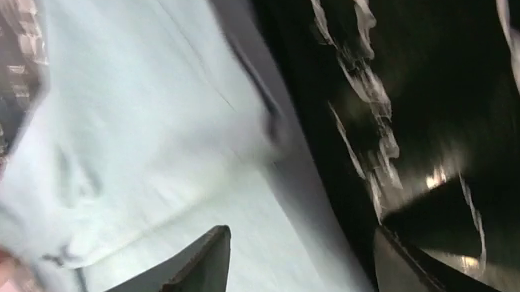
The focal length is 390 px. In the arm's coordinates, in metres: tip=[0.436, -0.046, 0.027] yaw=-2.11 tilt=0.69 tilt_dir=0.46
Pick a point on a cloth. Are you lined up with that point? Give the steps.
Cloth: at (152, 141)
Spot straight below the gripper: (326, 210)
Error right in the image ~ -0.102 m
Error up in the image ~ 0.009 m
Image right, in the arm's axes = (cos(yaw), sin(yaw)) = (cos(-2.11), sin(-2.11)) = (-0.513, -0.858)
Image up, in the arm's axes = (-sin(yaw), cos(yaw)) = (0.858, -0.513)
Move = error right * image right + error up * image up = -0.102 * (-0.513, -0.858) + 0.009 * (0.858, -0.513) = (0.060, 0.083) m
Target = tip + move = (0.436, -0.046) + (0.060, 0.083) = (0.496, 0.037) m
Distance to move = sqrt(0.060**2 + 0.083**2) = 0.102 m
Lined up (within 0.02 m)? 0.102 >= 0.02, so no
